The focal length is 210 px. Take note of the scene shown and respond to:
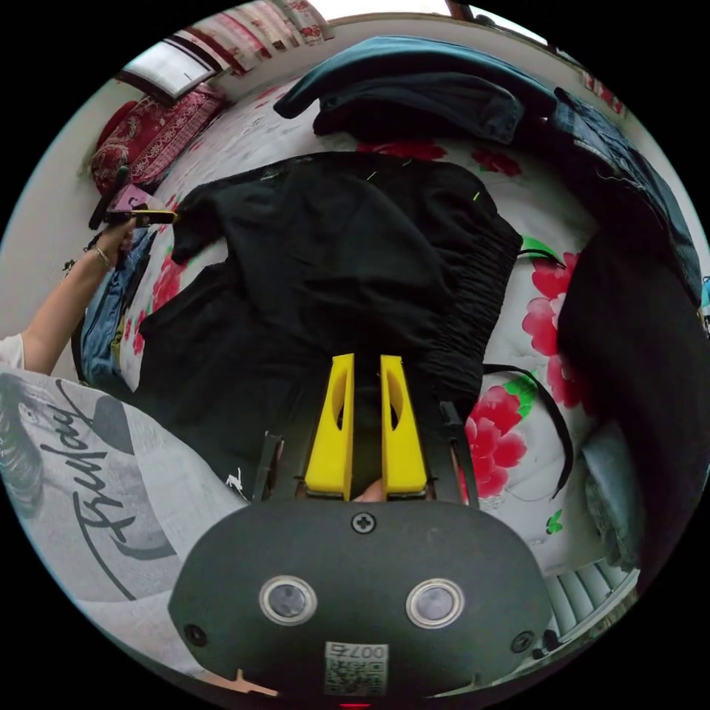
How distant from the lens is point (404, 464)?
65 mm

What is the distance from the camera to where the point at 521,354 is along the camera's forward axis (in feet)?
0.51

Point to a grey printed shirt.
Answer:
(81, 488)

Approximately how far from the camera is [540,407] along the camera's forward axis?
147 mm

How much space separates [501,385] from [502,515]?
136 mm

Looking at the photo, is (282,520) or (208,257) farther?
(208,257)

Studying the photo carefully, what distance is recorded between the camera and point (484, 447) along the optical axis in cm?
16.0

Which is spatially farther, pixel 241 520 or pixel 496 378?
pixel 496 378

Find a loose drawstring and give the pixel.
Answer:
[558,420]

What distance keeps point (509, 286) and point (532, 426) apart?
5.31 inches

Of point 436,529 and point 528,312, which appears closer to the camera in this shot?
point 436,529

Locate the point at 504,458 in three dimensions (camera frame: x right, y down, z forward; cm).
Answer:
(13.7, 8.8, 15.4)

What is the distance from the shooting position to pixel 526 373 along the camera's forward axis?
153mm

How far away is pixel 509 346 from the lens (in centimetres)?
16.0

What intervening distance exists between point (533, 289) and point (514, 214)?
9.7 centimetres

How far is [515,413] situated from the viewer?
155 mm

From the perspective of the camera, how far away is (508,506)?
14.5 centimetres

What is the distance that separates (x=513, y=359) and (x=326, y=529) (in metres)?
0.20

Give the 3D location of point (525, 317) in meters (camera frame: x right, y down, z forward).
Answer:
(0.160, -0.044, 0.157)

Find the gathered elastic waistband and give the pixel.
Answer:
[474,296]

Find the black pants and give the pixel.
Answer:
[333,251]
